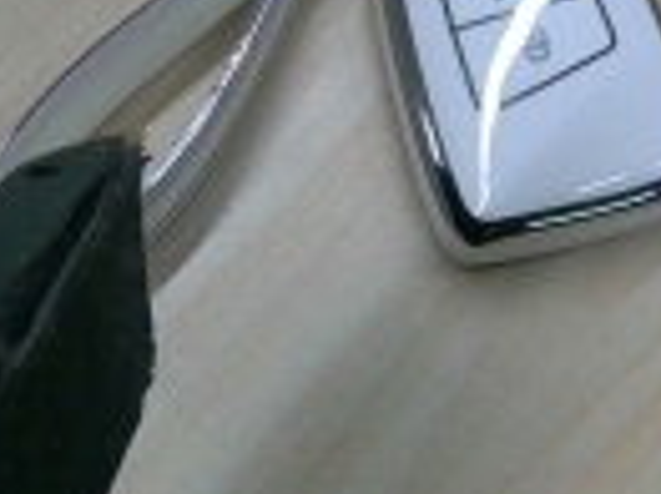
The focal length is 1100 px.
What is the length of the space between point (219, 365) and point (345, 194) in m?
0.03

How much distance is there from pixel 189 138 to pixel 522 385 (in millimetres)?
58

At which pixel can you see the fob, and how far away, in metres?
(542, 37), 0.154 metres

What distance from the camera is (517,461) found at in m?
0.15

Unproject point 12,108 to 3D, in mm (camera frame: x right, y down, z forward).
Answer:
(-47, -21, 167)

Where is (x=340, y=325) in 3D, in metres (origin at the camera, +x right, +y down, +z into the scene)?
(0.002, 0.011, 0.156)

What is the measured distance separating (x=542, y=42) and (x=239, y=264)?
2.11 inches

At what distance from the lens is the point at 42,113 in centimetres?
15.6

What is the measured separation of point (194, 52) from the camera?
0.17 metres

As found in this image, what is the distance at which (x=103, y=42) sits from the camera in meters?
0.16

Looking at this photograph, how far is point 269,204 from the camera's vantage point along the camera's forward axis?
0.531 ft

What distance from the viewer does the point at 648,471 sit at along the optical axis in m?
0.15

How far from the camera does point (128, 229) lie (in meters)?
0.10

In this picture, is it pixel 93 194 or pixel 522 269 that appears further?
pixel 522 269

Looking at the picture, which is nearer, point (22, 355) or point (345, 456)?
point (22, 355)

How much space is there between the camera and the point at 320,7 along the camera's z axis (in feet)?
0.57

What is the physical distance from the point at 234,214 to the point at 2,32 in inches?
1.88
